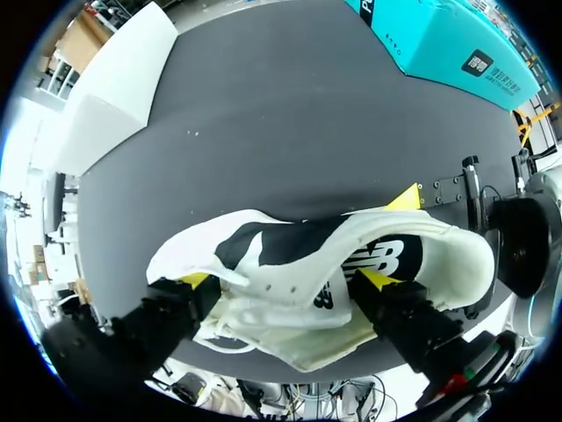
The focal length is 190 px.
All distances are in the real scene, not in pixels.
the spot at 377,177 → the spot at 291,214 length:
9.6 cm
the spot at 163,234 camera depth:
20.3 cm
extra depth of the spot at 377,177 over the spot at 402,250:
4.9 cm
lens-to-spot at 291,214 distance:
18.1 cm
